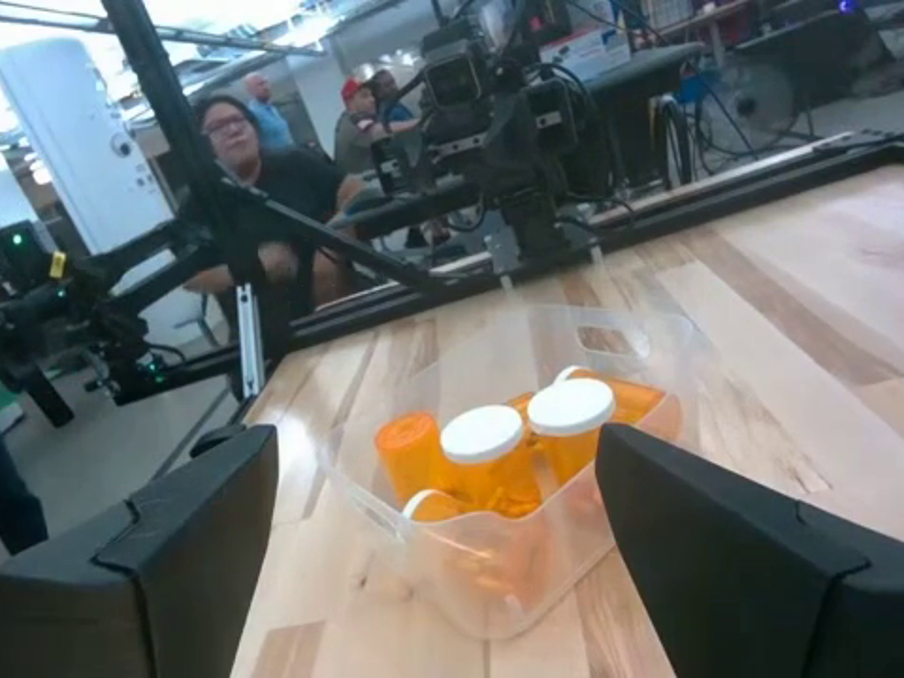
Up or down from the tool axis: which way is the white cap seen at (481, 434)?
down
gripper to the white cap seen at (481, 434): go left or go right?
right
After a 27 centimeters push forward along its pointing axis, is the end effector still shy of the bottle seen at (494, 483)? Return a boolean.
False
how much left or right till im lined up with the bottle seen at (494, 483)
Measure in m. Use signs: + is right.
0.046
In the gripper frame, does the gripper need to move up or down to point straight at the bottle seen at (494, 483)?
down
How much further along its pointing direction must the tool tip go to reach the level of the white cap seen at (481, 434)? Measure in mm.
186
